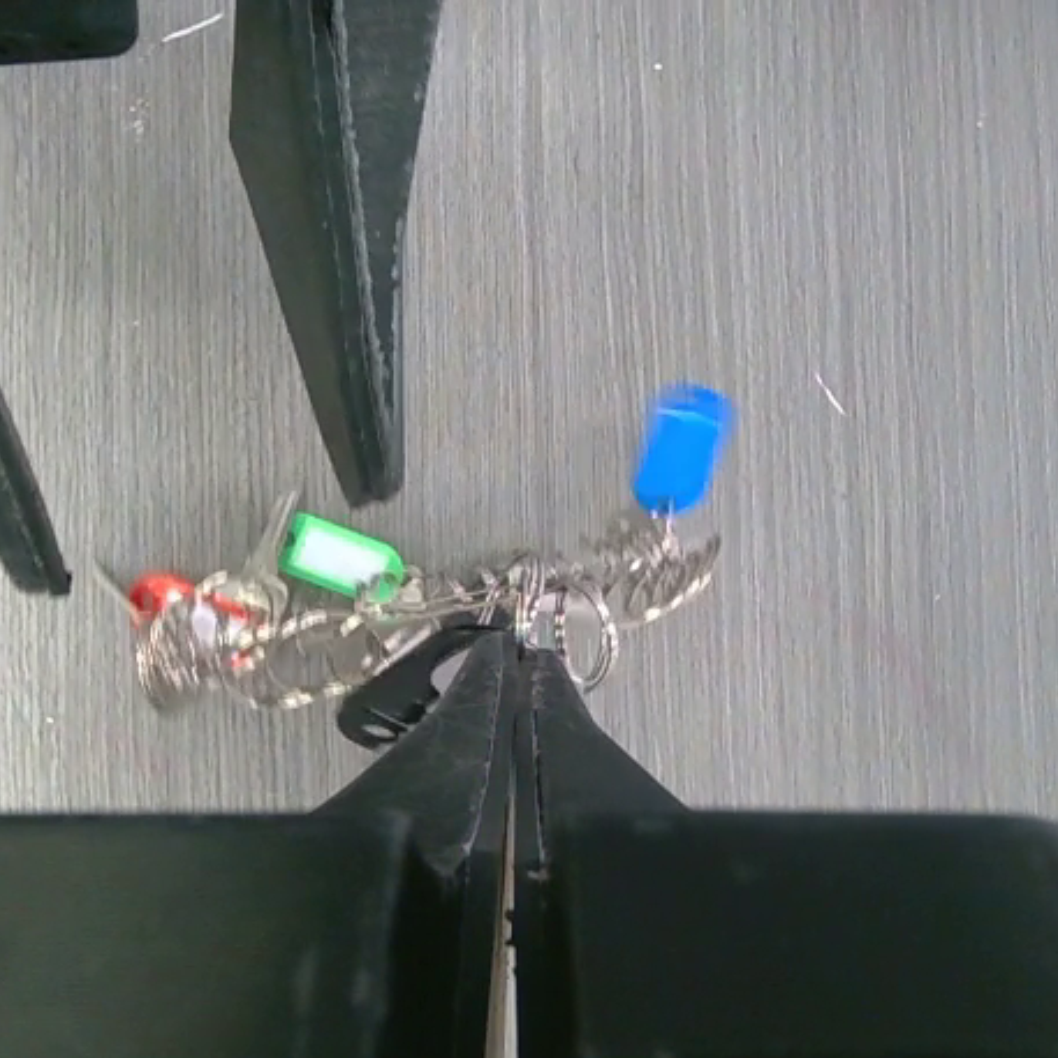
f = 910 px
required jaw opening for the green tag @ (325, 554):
2 centimeters
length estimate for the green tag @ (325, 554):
4 centimeters
